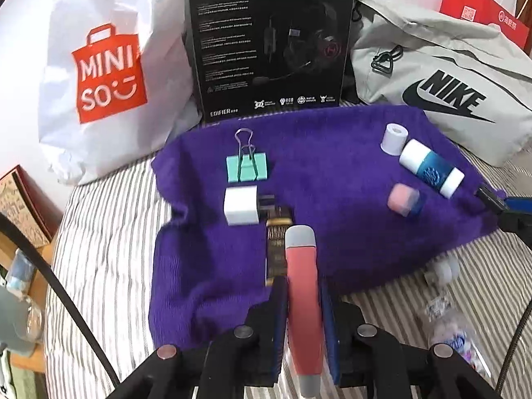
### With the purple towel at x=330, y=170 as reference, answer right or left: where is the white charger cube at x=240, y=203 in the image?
Left

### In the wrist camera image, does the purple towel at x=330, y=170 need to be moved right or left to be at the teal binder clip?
Left

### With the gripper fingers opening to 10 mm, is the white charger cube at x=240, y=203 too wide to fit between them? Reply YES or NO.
YES

